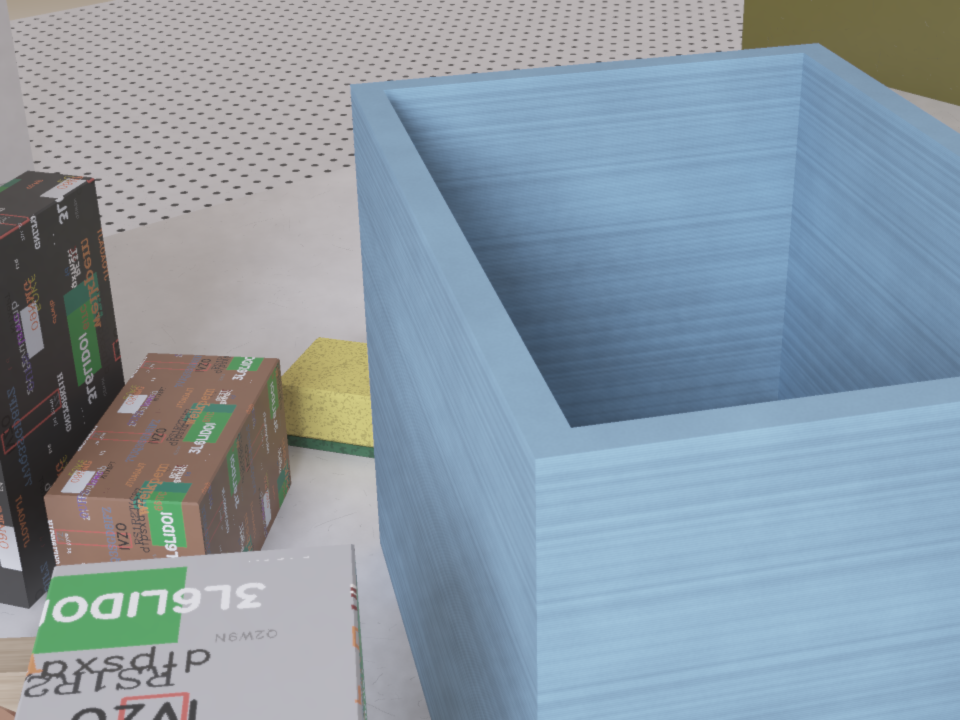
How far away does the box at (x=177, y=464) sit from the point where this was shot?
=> 637 millimetres
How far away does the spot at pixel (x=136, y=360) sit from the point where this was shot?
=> 881 millimetres
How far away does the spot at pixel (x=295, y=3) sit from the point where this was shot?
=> 5133 millimetres
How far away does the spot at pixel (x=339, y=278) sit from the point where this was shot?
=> 978 millimetres
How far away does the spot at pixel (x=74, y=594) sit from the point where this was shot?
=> 349 millimetres
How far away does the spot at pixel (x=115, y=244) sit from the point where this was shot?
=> 1038 millimetres
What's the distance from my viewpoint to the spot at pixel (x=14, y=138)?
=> 3615 millimetres
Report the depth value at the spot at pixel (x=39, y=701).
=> 316 millimetres
